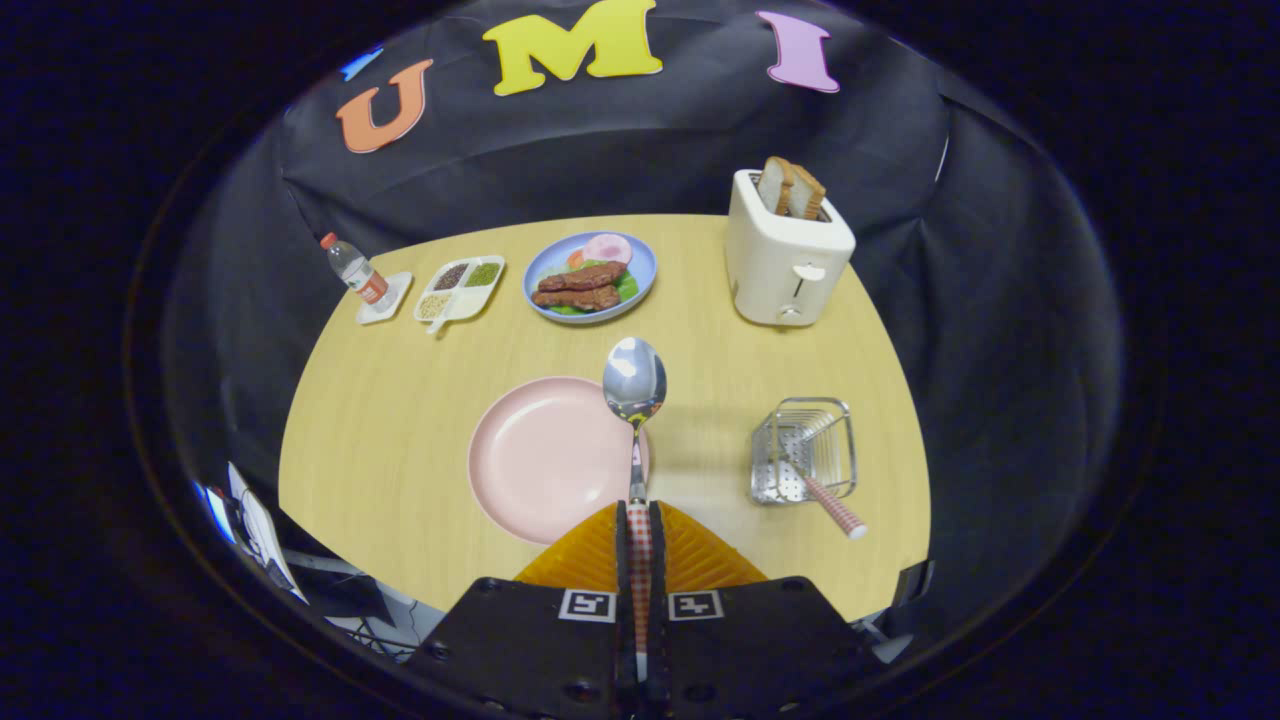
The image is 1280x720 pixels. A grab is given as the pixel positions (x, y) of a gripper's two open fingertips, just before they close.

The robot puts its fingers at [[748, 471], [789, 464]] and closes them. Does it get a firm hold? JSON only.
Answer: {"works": true}

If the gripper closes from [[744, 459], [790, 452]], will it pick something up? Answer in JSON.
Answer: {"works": true}

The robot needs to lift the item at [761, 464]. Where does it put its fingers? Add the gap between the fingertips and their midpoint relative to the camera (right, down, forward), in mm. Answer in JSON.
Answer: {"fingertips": [[746, 459], [788, 467]], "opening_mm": 46, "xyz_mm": [116, 106, 288]}

